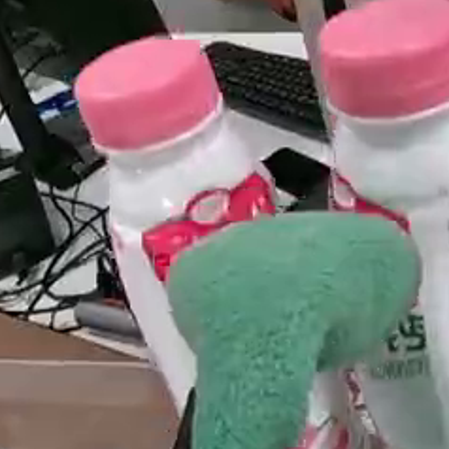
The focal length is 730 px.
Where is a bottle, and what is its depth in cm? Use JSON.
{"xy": [185, 180], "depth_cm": 21.0}
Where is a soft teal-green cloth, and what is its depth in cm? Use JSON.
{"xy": [285, 297], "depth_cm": 14.3}
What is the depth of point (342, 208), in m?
0.204
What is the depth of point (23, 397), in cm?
38.8
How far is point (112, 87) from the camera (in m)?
0.202
